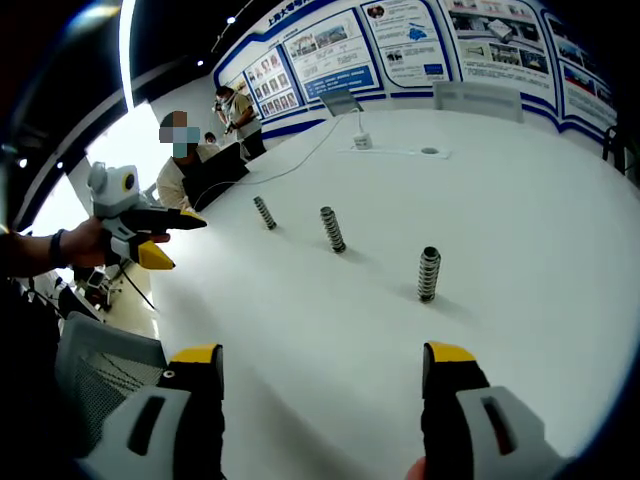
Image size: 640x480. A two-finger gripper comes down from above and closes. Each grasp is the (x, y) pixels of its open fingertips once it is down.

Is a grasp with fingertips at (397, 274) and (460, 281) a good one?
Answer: Yes

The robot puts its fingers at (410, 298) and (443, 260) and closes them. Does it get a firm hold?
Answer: Yes

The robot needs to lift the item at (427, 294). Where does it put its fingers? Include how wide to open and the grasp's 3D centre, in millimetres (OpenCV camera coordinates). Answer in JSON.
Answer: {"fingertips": [[407, 276], [450, 280]], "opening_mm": 38, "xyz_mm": [85, 25, 155]}

